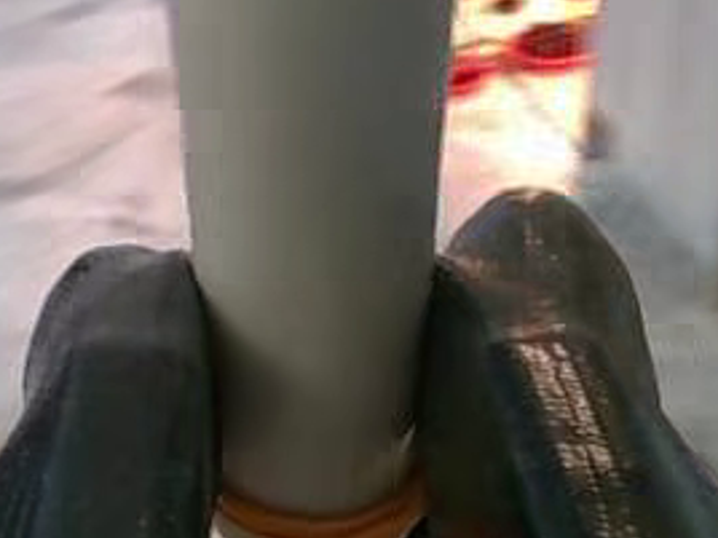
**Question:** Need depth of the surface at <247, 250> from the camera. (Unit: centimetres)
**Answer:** 8

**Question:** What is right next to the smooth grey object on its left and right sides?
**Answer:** Two dark, rounded gripper fingers.

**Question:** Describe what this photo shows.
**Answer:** A smooth grey object, wide at the top and slightly narrower lower down, stands between two dark, rounded gripper fingers. A curved orange-brown band shows at its lower end. The background is blurry, with a pale pinkish surface on the left, a bright patch with red in it at the upper right, and grey along the right edge.

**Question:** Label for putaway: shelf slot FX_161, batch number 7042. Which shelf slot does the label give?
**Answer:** The label gives shelf slot FX_161.

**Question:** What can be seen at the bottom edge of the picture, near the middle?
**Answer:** It is a curved orange-brown band or rim.

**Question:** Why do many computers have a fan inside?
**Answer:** The fan moves air over the parts to keep them from getting too hot.

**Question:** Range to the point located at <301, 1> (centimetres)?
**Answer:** 7

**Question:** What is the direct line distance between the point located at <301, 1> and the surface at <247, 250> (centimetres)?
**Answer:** 2

